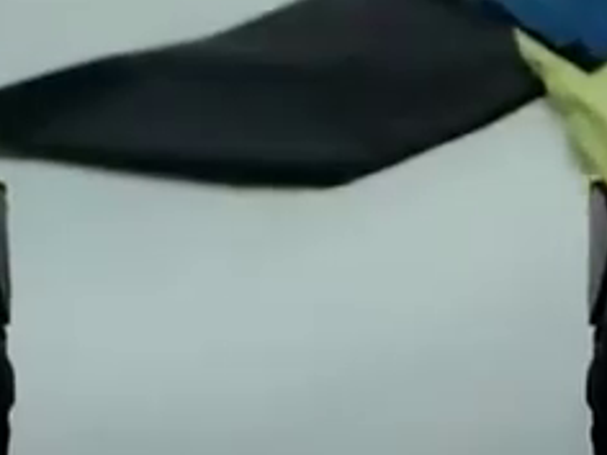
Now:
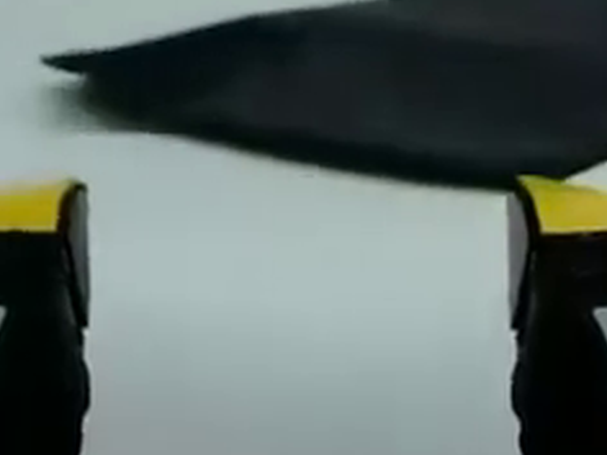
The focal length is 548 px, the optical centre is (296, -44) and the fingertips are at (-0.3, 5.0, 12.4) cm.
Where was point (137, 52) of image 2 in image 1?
[11, 93]
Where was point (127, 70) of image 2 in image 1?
[6, 109]
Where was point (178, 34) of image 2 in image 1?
[44, 76]
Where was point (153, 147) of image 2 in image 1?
[31, 170]
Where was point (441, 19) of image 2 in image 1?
[273, 48]
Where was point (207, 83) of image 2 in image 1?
[71, 115]
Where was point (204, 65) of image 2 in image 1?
[71, 101]
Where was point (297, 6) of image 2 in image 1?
[145, 46]
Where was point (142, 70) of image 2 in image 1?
[20, 109]
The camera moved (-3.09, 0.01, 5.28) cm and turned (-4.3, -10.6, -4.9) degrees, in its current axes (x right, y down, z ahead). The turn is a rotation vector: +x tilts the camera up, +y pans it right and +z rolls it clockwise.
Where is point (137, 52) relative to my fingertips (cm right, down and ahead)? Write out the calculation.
Same point in image 1: (11, 93)
Lens distortion: too large to triangulate
Estimated depth ≈ 19.6 cm
Right of the camera ≈ -5.9 cm
Down from the camera ≈ 3.6 cm
Offset = (right, down, depth) − fingertips = (-5.9, 3.6, 19.6) − (-0.3, 5.0, 12.4) = (-5.6, -1.4, 7.2) cm
Between the fingers? no
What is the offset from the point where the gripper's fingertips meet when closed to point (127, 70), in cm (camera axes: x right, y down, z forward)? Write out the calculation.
Same point in image 1: (6, 109)
Lens distortion: too large to triangulate
Estimated depth ≈ 19.4 cm
Right of the camera ≈ -6.3 cm
Down from the camera ≈ 4.3 cm
Offset = (right, down, depth) − fingertips = (-6.3, 4.3, 19.4) − (-0.3, 5.0, 12.4) = (-6.0, -0.7, 7.0) cm
Between the fingers? no
